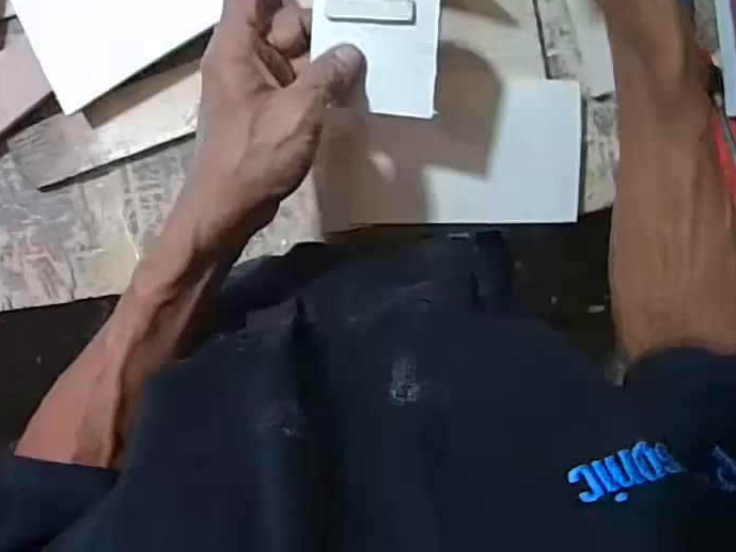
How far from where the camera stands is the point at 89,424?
324mm

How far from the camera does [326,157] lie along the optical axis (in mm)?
428

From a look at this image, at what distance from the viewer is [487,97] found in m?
0.432

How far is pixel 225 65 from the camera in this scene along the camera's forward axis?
296 mm

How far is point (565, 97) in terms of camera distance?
1.433ft

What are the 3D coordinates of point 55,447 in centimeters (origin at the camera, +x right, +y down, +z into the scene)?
(-16.8, 10.0, 32.7)

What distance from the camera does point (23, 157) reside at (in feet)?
1.337

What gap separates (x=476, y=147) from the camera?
0.436 m

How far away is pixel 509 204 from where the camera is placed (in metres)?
0.448

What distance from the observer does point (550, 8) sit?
0.443 metres
